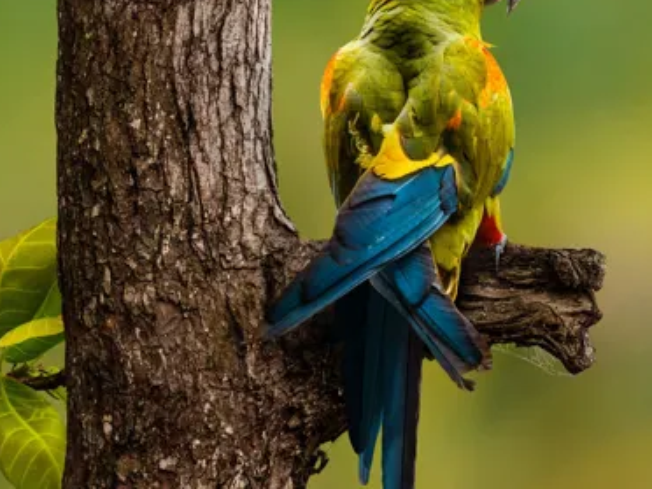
Range to the tree branch at column 521, row 298? I need it in meters. Digits only.

1.24

Estimate the actual length of the tree branch at column 521, row 298. I need it in meters. Digits only.

0.22

the tree branch at column 521, row 298, width
I need it in meters. Digits only.

0.07

